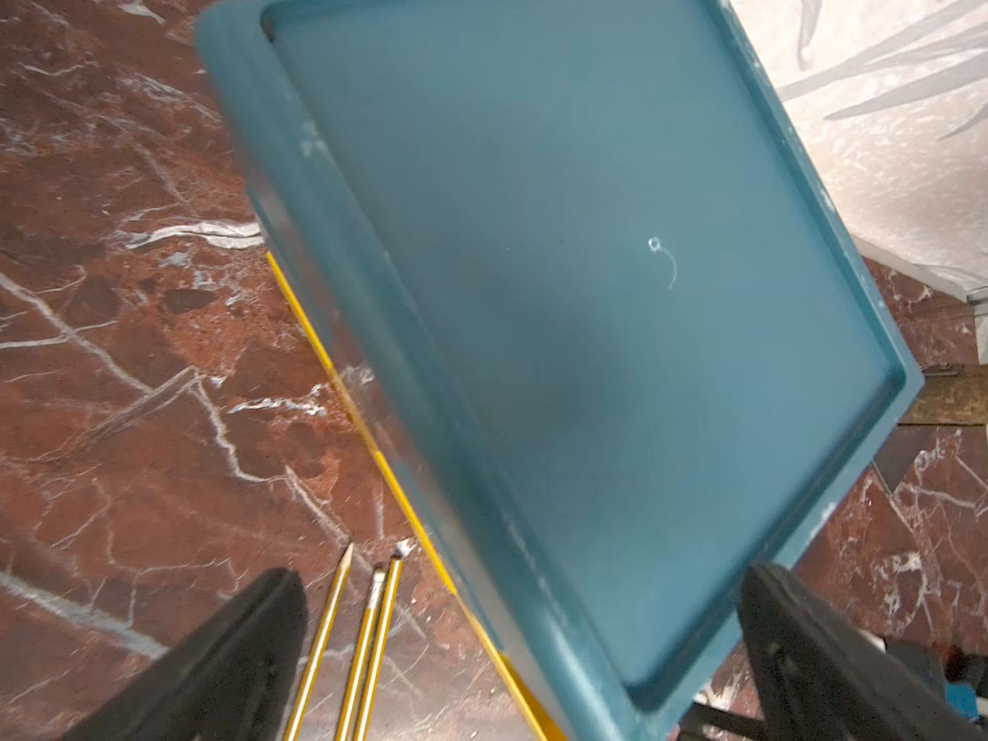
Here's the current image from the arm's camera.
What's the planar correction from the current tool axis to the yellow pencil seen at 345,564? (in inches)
4.5 inches left; 6.6 inches down.

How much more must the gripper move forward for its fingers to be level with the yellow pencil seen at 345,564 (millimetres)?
137 millimetres.

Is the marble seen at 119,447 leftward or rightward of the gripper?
Left.

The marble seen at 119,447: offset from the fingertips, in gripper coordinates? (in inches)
9.1 inches left; 3.4 inches down; 5.6 inches forward.

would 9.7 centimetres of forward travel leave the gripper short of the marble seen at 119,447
Yes.

